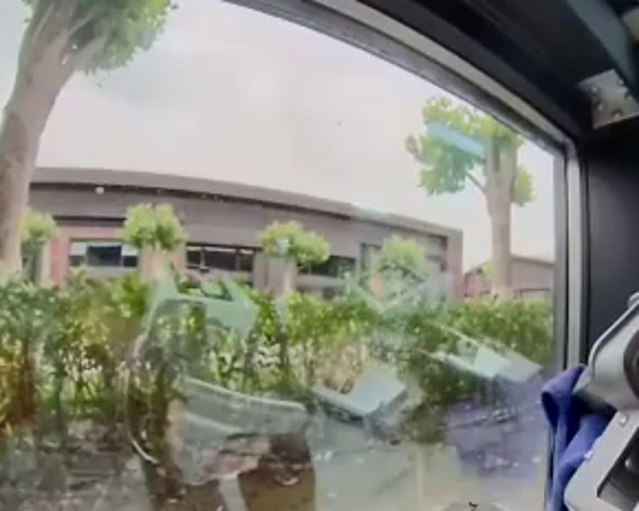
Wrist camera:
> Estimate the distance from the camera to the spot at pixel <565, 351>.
roughly 22.0 cm
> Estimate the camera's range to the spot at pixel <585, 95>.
roughly 21.4 cm
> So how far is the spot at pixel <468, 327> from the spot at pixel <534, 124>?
roughly 18.1 cm
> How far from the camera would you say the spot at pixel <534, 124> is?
roughly 23.6 cm
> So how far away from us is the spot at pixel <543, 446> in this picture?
roughly 20.9 cm
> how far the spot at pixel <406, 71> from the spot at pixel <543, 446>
roughly 32.1 cm
